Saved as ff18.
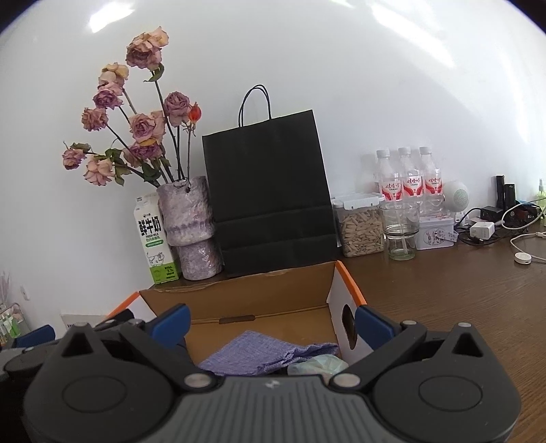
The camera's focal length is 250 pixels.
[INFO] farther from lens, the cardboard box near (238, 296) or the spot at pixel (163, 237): the spot at pixel (163, 237)
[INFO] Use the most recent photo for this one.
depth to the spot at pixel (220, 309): 38.8cm
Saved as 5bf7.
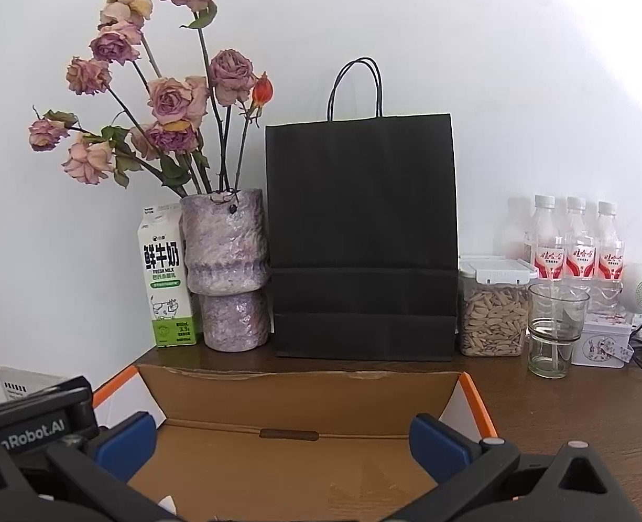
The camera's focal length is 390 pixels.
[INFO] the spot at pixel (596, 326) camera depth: 44.5cm
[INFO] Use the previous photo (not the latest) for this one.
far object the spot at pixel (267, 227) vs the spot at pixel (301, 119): the spot at pixel (267, 227)
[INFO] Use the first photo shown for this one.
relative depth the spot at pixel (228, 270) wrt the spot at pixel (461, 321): 33.3cm
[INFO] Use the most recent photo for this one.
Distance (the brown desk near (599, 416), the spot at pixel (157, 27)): 92.4cm
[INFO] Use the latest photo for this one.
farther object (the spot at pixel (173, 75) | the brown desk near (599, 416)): the spot at pixel (173, 75)
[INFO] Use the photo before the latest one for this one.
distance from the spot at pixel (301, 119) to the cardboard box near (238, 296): 36.7cm
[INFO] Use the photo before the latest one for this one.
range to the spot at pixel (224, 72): 55.1cm
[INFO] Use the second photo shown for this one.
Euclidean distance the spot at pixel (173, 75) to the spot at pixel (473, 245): 59.8cm
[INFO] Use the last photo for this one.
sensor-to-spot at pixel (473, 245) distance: 59.9cm
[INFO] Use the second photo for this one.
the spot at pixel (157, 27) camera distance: 61.2cm
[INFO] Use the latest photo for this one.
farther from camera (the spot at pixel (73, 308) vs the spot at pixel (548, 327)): the spot at pixel (73, 308)
